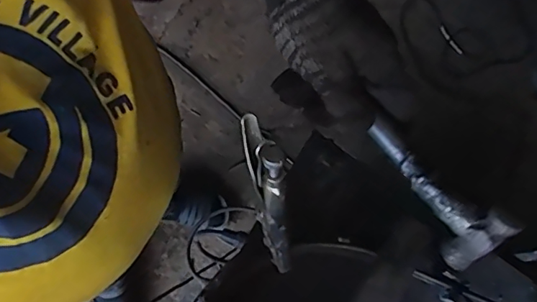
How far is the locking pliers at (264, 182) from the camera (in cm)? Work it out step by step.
Edge pixels: (254, 114), (285, 272)
Physical span across the line of sight: about 11.0 cm
Apparent span = sqrt((285 - 254)^2 + (272 - 114)^2) = 161 px
Focal length: about 490 px
Distance from the camera = focal length * physical span / apparent span = 490 * 11.0 / 161 = 33.5 cm
